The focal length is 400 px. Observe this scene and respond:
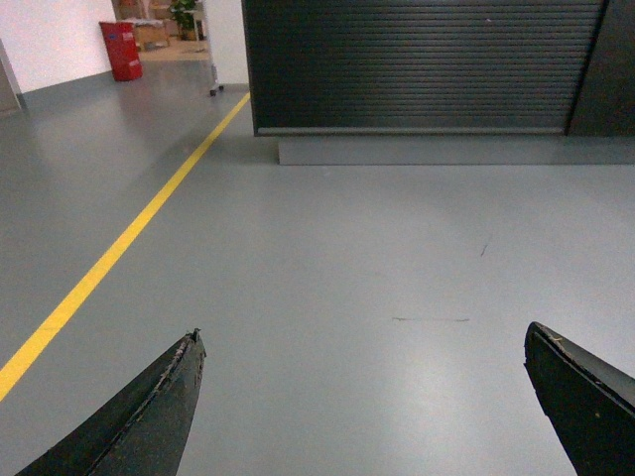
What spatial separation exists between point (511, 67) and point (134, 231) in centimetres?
152.3

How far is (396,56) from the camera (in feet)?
4.990

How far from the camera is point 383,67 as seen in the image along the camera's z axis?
1540 mm

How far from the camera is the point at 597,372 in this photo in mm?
77

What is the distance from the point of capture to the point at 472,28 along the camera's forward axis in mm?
1475

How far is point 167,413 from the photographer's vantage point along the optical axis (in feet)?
0.265

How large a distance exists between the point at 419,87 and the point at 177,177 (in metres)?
1.081

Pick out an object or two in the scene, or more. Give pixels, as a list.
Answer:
- green plant (181,15)
- white wall (55,41)
- red container (122,51)

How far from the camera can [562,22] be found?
1469mm

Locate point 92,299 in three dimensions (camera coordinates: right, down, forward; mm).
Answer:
(-600, 138, 1016)

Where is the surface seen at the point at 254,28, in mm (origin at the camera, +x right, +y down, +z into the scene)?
(-270, -818, 1481)

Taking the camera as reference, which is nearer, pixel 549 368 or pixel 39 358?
pixel 549 368

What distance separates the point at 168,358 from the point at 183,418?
0.014 m

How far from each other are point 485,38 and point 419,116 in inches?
14.30

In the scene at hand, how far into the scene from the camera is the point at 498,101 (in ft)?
5.267

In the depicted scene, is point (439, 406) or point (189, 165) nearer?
point (439, 406)

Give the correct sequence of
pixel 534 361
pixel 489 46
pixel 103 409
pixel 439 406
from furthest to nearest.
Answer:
pixel 489 46 → pixel 439 406 → pixel 534 361 → pixel 103 409

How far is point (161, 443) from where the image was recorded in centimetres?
7.9
